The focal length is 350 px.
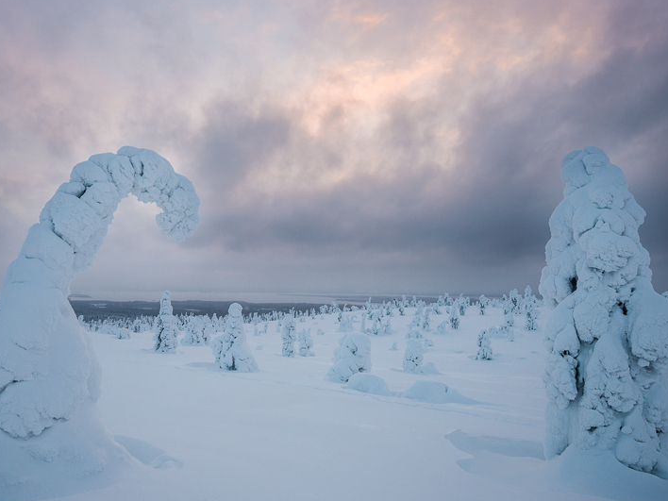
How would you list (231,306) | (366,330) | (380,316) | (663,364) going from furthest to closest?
(380,316), (366,330), (231,306), (663,364)

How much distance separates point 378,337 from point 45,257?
4949cm

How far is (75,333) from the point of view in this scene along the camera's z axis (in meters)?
5.07

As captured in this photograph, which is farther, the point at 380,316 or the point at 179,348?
the point at 380,316

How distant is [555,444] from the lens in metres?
7.13

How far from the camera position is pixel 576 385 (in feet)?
23.4

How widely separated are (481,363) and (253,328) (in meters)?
49.0

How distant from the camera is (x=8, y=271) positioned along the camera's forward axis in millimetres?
4759

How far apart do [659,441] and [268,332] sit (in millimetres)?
63414

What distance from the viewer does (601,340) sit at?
22.6 ft

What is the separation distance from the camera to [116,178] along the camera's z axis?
559cm

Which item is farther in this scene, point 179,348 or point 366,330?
point 366,330

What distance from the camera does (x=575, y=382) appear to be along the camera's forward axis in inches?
280

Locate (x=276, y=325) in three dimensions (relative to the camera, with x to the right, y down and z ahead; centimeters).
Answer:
(-1330, 1690, 7748)

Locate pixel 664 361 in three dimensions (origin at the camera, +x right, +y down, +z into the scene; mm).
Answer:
(5283, 1820, 6613)

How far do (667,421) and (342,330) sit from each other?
176 feet

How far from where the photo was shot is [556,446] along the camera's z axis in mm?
7120

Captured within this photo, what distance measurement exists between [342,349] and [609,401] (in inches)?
572

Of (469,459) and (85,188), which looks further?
(469,459)

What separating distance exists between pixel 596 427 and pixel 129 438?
8349 mm

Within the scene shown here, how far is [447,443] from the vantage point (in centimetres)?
826

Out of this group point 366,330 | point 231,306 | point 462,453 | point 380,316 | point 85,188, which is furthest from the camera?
point 380,316

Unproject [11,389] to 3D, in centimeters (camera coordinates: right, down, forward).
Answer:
(-449, 194, 429)
